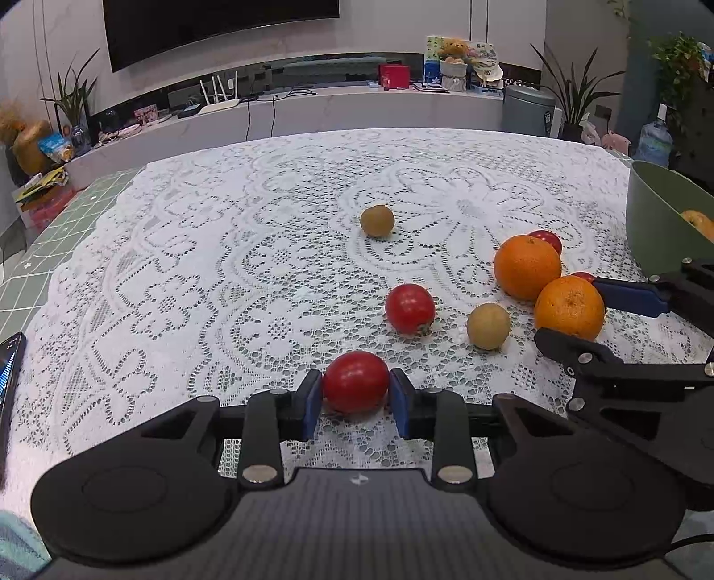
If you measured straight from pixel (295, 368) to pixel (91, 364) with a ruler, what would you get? Approximately 15.9 cm.
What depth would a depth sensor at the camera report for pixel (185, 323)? Approximately 20.9 cm.
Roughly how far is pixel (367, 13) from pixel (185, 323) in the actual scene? Approximately 176.6 cm.
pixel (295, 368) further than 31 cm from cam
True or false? False.
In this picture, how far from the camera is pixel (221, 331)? Approximately 20.2 cm.
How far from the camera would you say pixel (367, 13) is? Approximately 121.4 cm.
